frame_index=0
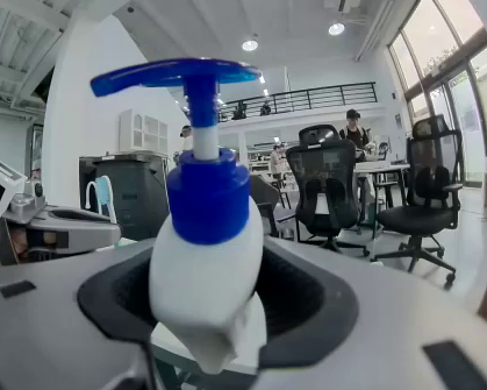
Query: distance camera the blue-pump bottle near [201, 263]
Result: 0.07 metres
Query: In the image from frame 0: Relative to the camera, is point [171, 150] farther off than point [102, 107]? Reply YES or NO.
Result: YES
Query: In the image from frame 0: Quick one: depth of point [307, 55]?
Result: 4.73 metres
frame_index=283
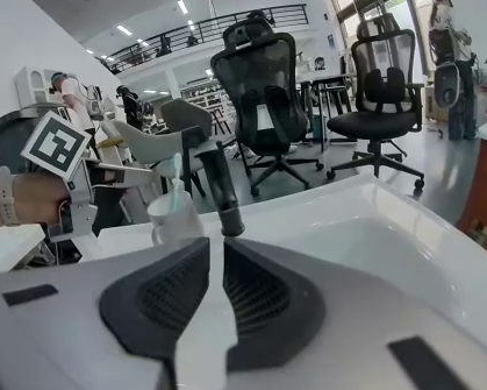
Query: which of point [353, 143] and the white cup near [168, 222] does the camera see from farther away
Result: Point [353, 143]
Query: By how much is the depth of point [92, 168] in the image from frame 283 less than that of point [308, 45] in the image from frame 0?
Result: 4.36 metres
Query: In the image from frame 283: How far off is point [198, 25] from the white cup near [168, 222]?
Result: 6.51 metres
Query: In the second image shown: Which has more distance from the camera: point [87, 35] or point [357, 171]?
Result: Point [87, 35]
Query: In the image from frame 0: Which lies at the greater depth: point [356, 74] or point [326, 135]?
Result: Point [356, 74]
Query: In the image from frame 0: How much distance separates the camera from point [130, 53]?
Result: 2.11 metres
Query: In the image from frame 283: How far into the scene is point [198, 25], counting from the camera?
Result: 3.77 metres
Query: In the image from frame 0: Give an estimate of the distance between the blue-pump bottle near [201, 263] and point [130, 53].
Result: 3.84 metres
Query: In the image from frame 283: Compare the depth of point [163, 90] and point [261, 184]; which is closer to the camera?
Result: Point [261, 184]
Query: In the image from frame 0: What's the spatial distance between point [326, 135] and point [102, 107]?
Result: 2.79 metres
